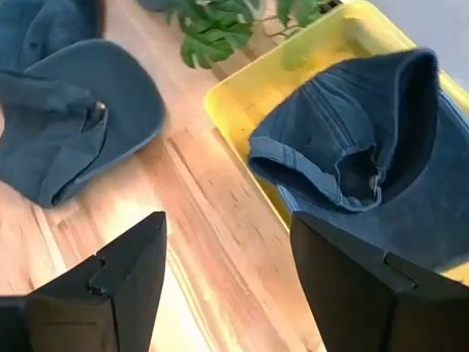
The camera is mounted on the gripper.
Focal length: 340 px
Prompt: Do you need to move left to be aligned with the bin at pixel (277, 90)? True or false?
Response: false

Prompt: How far ahead of the fingertips is the bin at pixel (277, 90), measured along the gripper's pointing direction in mm?
Response: 287

Prompt: What forward distance along the tool axis separates the fingertips from the plant at pixel (226, 18) in mm?
Response: 266

